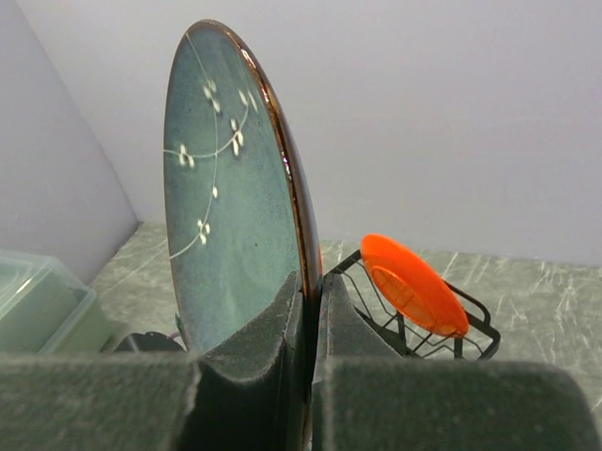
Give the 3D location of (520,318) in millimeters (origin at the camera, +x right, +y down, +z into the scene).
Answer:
(378, 160, 711)

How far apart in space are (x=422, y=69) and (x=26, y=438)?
706 millimetres

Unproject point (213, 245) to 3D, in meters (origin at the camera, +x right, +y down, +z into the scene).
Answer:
(-0.051, 0.012, 0.258)

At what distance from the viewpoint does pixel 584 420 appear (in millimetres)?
29

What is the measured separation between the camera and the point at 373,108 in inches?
28.58

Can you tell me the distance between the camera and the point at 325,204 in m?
0.90

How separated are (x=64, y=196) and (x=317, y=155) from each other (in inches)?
22.09

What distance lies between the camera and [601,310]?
0.69m

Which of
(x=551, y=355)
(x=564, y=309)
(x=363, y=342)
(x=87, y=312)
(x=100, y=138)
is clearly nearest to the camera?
(x=363, y=342)

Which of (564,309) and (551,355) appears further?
(564,309)

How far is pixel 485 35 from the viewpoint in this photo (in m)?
0.59

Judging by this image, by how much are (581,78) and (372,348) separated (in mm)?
673

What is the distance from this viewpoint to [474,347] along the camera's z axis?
2.266 feet

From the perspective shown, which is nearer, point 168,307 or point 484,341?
point 484,341

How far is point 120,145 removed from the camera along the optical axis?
100.3cm

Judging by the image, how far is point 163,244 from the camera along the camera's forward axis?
1052mm

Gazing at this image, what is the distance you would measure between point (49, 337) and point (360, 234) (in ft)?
1.94

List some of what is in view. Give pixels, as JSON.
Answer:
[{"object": "small orange-red plate", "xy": [414, 283]}]
